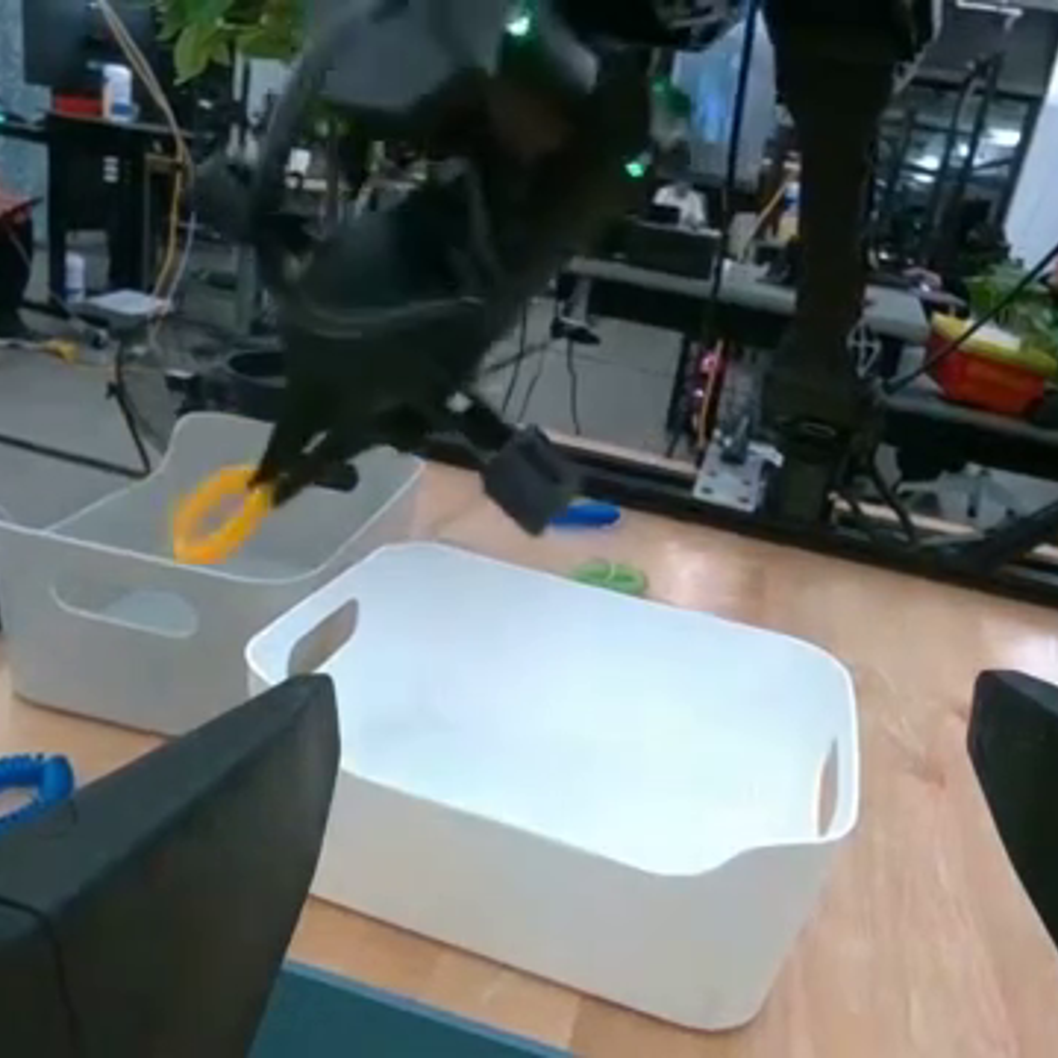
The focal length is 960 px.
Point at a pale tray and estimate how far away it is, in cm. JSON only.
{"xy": [92, 601], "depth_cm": 35.2}
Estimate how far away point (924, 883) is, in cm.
37.1
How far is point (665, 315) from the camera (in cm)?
115.8
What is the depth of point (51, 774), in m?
0.328
